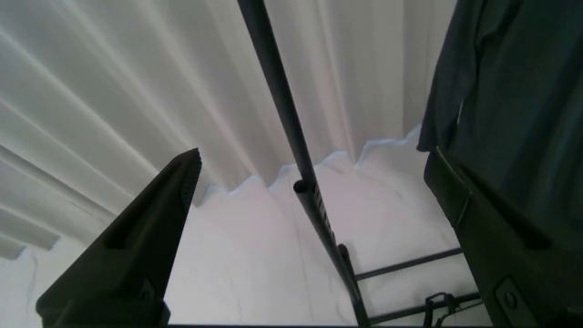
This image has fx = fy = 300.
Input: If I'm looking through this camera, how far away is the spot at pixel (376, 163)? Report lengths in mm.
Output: Approx. 1317 millimetres
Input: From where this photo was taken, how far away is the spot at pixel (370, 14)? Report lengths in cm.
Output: Approx. 91.0 centimetres
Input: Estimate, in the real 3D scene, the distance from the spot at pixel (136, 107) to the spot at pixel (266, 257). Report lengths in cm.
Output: Approx. 74.6 centimetres
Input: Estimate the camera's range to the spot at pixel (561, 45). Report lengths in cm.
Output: Approx. 38.5 centimetres
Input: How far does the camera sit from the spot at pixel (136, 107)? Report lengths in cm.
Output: Approx. 102.5 centimetres
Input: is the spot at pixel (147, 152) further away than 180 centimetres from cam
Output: No
